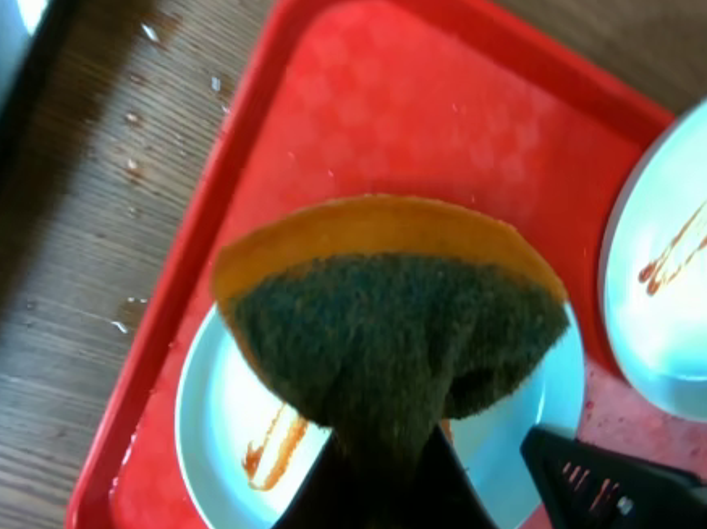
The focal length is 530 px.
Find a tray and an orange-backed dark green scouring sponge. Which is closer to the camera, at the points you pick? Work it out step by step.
Tray: at (410, 97), depth ≈ 22.9 cm
Orange-backed dark green scouring sponge: at (392, 298), depth ≈ 7.6 cm
Depths: 7.6 < 22.9
Closer to the camera: orange-backed dark green scouring sponge
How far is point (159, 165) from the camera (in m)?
0.212
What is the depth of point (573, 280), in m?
0.263
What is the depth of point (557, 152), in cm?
25.0
